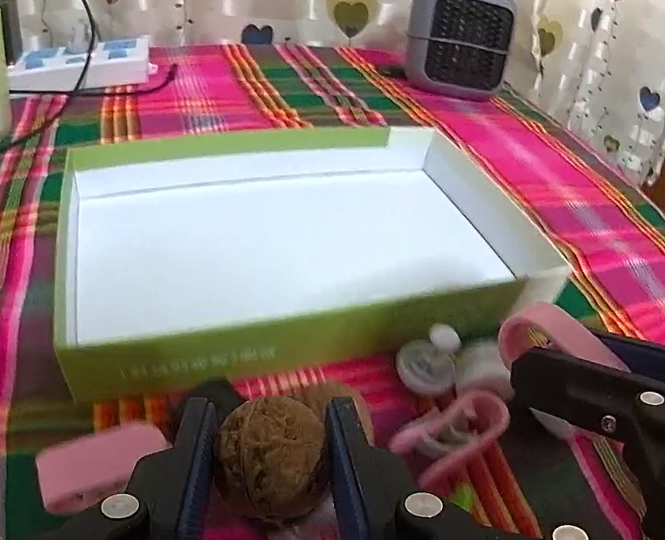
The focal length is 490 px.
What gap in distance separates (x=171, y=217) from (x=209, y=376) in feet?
0.373

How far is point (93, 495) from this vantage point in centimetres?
13.5

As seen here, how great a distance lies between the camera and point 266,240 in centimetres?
26.0

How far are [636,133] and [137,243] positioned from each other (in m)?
0.981

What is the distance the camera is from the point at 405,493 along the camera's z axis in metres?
0.083

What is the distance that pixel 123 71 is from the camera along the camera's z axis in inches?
15.58

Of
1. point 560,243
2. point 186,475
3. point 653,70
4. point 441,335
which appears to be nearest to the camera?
point 186,475

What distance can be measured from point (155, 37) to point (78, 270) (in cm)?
42.0

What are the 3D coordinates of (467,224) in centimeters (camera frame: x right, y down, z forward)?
(8.8, -3.0, 30.8)

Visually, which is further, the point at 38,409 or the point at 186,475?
the point at 38,409

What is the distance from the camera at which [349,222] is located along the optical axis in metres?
0.286

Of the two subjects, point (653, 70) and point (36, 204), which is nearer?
point (36, 204)

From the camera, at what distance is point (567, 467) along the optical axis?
18.6 cm

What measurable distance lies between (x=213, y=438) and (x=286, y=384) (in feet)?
0.298

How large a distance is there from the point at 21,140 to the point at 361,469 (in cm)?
35.2

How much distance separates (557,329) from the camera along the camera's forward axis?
0.459 feet

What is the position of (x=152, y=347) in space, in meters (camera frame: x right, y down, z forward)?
(-0.063, 0.027, 0.162)

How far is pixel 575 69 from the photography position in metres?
0.719

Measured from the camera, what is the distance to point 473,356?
0.195m

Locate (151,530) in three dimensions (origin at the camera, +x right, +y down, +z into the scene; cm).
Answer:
(-2.9, 4.4, 6.9)

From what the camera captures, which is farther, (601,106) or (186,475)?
(601,106)

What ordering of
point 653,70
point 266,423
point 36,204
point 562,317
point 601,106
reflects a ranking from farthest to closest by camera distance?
point 601,106 → point 653,70 → point 36,204 → point 562,317 → point 266,423

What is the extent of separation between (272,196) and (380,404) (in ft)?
0.488
